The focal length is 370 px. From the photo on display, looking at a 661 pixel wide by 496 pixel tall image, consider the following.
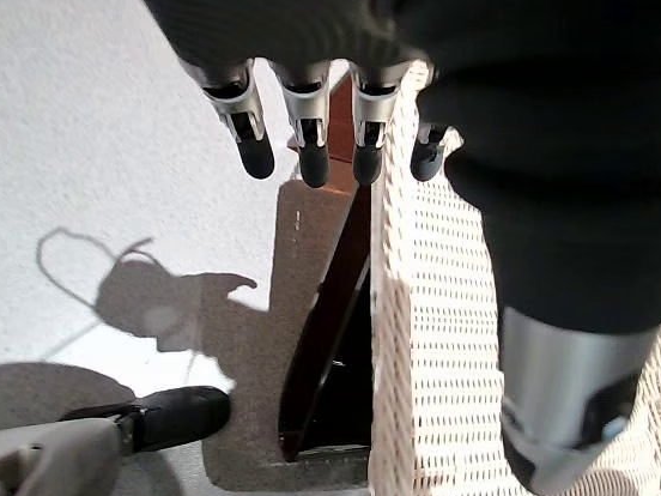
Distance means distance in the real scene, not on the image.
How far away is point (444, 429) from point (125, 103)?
2.101 feet

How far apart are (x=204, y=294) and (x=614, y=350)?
0.562m

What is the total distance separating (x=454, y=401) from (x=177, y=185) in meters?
0.513

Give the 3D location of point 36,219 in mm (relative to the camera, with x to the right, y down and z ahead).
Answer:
(-406, -38, 515)

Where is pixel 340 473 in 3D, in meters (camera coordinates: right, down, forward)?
(0.016, 0.361, 0.572)

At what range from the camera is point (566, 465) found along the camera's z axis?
80mm

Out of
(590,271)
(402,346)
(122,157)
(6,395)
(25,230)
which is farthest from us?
(122,157)

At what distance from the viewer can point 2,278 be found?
48.2 centimetres

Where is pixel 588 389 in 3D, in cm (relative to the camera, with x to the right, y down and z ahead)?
(4.9, 2.7, 7.0)

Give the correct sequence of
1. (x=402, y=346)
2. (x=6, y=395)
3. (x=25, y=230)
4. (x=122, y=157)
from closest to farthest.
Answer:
(x=402, y=346) < (x=6, y=395) < (x=25, y=230) < (x=122, y=157)

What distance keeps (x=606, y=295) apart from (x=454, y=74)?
43 millimetres

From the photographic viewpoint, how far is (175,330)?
1.771ft

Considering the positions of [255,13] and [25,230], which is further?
[25,230]

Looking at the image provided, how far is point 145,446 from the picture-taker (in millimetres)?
449

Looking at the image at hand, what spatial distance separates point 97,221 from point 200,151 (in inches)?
7.58

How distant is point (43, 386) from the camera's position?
0.464 m

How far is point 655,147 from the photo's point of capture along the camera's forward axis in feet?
0.166

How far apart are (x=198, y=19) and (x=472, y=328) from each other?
0.937 ft

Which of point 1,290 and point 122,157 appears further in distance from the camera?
point 122,157

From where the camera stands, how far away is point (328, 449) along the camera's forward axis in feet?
1.602

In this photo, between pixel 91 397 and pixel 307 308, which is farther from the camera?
pixel 307 308

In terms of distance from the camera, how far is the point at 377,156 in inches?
7.21

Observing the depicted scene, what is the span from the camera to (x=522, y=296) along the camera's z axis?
0.070 meters
